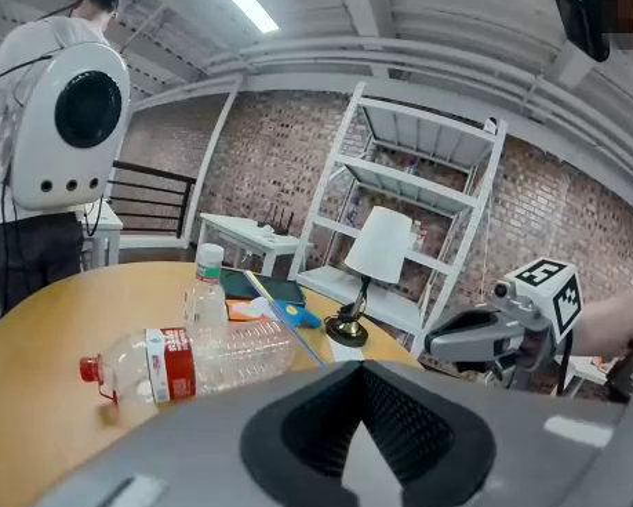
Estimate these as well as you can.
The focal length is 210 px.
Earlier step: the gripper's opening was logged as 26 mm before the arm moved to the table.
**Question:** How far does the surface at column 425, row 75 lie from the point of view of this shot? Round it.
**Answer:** 5 ft

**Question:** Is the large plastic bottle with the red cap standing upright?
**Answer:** No, it is lying on its side.

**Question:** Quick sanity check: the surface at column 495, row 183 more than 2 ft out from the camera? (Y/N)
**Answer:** Y

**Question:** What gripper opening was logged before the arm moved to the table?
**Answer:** 26 mm

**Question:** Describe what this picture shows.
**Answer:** A gripper's dark jaws point toward a round wooden table with plastic bottles, a small white-shaded lamp and other items on it, in a room with brick walls, white shelves, a person with a white backpack-like device and another gripper at the right.

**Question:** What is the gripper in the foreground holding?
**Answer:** It doesn't appear to be holding anything.

